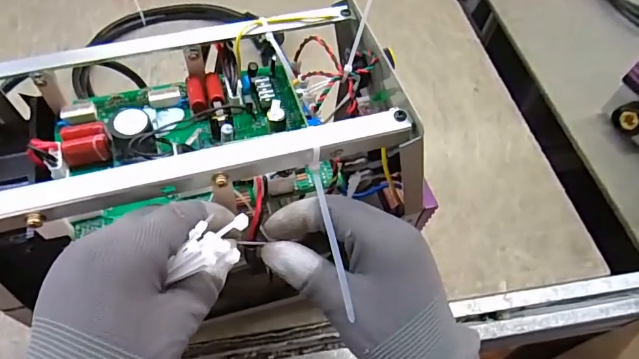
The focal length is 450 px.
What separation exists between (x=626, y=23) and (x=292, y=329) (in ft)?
2.231

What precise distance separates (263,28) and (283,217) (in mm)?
131

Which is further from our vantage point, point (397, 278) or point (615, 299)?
point (615, 299)

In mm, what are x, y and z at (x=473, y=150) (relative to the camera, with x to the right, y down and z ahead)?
(186, -35, 564)

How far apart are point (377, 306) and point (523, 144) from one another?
16.13 inches

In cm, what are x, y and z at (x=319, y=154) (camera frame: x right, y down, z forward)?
(-0.1, -1.4, 25.9)

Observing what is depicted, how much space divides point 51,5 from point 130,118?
510 millimetres

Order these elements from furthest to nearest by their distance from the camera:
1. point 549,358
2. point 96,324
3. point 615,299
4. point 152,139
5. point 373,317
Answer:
point 549,358, point 615,299, point 152,139, point 373,317, point 96,324

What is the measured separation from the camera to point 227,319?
0.430 m

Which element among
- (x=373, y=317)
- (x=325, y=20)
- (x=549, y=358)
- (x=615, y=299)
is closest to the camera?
(x=373, y=317)

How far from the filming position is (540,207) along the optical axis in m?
0.524

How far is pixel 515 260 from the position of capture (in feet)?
1.612

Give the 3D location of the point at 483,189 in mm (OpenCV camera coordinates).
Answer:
(187, 11, 536)

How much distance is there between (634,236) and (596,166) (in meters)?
0.090

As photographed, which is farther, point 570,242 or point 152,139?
point 570,242

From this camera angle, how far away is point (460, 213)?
1.689 ft

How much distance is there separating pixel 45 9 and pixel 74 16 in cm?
4.6

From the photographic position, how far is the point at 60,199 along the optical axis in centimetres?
23.2

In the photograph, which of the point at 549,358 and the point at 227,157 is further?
the point at 549,358

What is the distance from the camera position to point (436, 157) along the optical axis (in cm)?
55.0

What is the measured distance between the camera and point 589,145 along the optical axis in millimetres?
578

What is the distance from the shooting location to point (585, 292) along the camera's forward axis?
0.484 m

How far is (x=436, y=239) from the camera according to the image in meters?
0.496
